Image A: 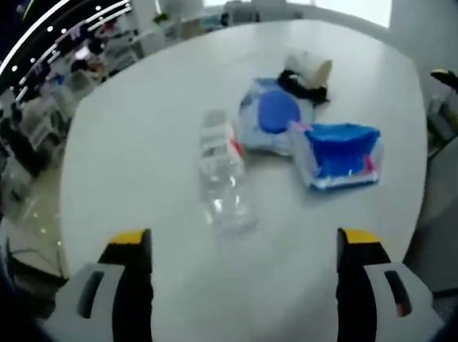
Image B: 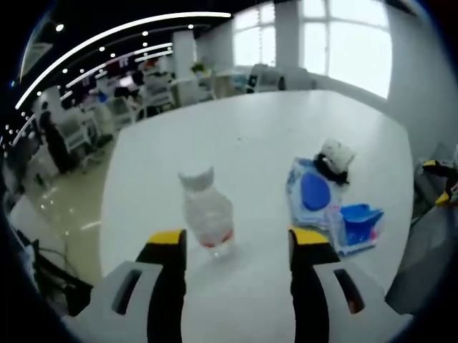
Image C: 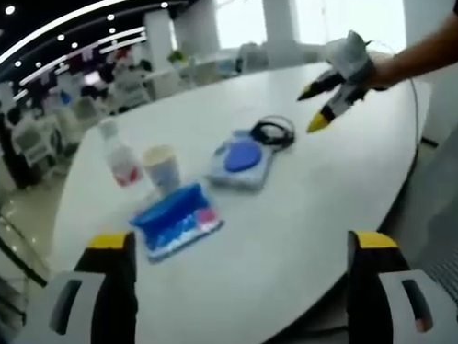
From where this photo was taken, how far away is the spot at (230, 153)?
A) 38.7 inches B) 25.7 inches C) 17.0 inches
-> C
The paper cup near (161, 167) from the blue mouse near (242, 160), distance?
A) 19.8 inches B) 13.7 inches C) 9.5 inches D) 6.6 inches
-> D
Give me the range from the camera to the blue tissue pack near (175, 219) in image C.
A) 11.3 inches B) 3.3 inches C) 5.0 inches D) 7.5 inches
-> A
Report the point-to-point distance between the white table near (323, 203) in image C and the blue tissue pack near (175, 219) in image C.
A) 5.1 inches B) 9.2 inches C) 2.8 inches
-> B
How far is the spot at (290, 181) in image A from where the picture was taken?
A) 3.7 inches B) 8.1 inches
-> B
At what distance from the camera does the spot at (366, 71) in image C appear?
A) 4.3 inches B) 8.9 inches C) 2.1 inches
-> B
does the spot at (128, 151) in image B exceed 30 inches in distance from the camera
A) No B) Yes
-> A
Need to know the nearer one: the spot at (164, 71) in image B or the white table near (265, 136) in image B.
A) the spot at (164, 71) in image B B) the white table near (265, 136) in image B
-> B
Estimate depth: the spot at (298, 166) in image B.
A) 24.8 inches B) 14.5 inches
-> B
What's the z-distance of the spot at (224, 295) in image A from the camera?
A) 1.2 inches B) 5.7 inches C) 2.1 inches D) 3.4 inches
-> B
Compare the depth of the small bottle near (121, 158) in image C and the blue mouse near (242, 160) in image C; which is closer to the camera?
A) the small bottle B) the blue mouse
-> A
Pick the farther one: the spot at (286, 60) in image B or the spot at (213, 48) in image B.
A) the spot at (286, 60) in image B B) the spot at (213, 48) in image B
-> B
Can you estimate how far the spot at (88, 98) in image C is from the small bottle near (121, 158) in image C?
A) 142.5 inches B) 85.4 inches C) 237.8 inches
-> B
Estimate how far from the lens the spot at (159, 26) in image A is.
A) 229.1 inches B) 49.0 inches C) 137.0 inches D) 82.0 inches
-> D
